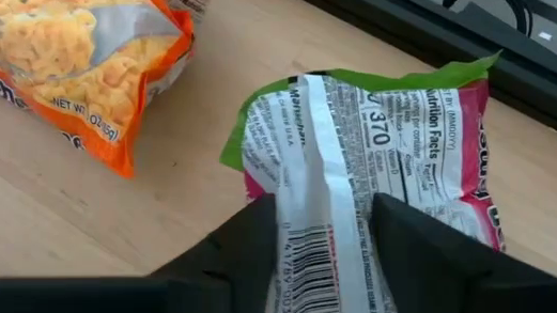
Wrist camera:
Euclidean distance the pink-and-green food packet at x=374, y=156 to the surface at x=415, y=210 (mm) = 22
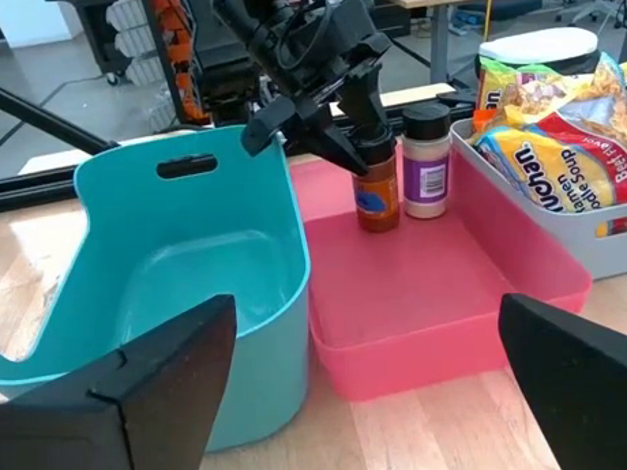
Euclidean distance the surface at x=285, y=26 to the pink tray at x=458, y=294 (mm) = 266
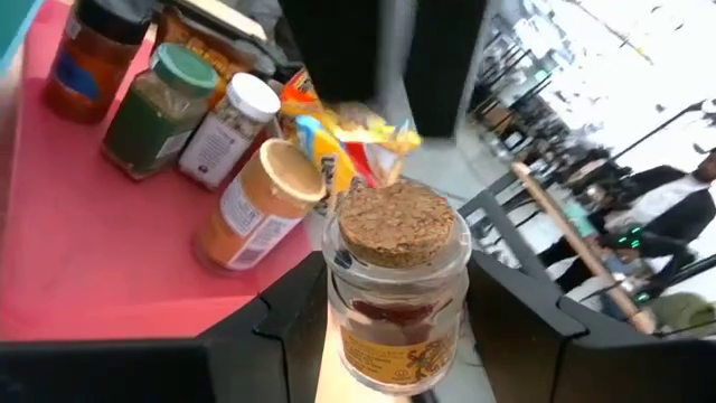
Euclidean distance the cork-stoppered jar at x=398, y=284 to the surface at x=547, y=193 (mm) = 2446
